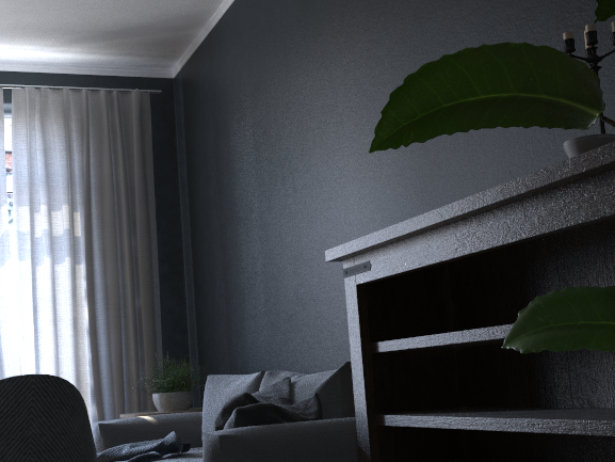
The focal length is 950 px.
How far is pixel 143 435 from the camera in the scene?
4.92 metres

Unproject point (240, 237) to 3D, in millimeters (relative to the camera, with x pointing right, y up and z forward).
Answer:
(-391, -38, 5478)

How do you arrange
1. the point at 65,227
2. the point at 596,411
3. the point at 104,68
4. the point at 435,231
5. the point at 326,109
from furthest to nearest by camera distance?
1. the point at 104,68
2. the point at 65,227
3. the point at 326,109
4. the point at 435,231
5. the point at 596,411

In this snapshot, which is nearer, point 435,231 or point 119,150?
point 435,231

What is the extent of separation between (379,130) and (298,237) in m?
3.54

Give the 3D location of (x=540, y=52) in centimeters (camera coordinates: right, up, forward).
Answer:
(26, 20, 109)

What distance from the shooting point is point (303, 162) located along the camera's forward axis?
4.60 metres

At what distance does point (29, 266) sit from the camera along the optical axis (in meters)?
6.01

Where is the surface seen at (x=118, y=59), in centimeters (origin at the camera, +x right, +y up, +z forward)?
(-130, 118, 647)

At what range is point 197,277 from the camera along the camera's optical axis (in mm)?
6304

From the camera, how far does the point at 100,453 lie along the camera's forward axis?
179 inches

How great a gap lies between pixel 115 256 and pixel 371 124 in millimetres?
2797

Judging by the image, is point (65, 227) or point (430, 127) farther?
point (65, 227)

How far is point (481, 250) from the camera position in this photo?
2431 mm

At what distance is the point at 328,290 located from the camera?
4.34 metres

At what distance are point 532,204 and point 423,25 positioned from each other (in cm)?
147

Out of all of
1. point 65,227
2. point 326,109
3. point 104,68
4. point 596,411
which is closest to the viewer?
point 596,411

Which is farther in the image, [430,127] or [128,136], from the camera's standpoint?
[128,136]

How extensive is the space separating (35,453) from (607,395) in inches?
61.7

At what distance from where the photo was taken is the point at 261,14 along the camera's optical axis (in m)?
5.11

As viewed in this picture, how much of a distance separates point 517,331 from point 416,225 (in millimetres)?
1580

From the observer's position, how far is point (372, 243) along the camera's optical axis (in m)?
2.89

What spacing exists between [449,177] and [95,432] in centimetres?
257
